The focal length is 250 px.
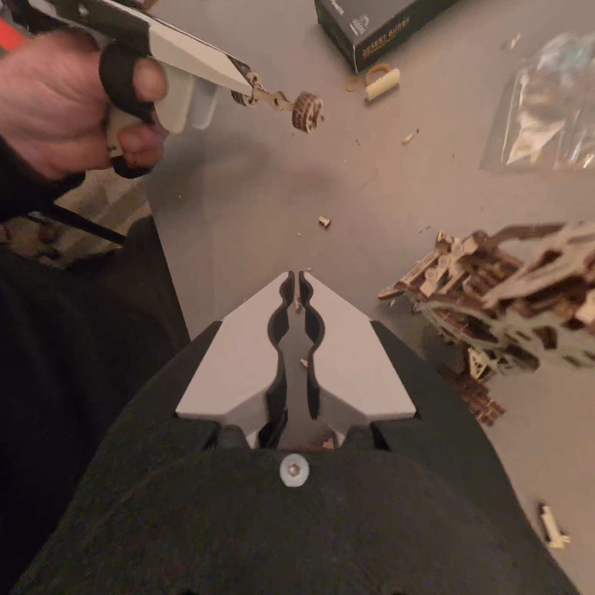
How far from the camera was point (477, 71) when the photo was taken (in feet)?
0.588

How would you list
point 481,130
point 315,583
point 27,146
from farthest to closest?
point 27,146
point 481,130
point 315,583

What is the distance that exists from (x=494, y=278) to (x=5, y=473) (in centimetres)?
24.7

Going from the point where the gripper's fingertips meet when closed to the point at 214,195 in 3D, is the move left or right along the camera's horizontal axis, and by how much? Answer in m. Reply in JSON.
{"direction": "left", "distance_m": 0.083}

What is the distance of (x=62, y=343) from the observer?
0.587 ft

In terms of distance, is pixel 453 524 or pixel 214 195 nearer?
pixel 453 524

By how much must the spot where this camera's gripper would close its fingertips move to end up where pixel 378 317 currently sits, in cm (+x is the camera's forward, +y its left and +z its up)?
(1.6, -5.4, -2.8)

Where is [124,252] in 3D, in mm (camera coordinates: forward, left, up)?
(299, 207, 54)

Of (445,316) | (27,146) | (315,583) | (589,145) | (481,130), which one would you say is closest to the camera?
(315,583)

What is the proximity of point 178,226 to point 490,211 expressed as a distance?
0.863ft

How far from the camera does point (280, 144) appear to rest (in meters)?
0.230

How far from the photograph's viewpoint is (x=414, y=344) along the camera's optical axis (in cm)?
15.7

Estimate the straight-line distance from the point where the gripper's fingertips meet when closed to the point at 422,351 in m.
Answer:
0.091

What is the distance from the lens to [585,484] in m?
0.118

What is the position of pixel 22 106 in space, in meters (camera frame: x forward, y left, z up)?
(0.173, 0.191, 0.133)

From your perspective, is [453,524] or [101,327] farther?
[101,327]

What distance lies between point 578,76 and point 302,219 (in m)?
0.180

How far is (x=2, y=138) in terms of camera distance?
0.607ft

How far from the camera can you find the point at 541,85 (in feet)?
0.504

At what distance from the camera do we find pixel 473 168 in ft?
0.547

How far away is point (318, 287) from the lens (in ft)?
0.380

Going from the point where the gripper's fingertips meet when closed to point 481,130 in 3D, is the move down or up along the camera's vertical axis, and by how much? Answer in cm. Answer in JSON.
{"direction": "up", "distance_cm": 9.9}

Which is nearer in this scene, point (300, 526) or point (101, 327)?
point (300, 526)

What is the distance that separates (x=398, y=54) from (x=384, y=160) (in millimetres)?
99

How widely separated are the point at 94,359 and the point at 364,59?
1.059ft

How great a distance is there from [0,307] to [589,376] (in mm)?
341

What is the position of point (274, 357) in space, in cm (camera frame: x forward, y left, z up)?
(7.9, 0.7, -1.9)
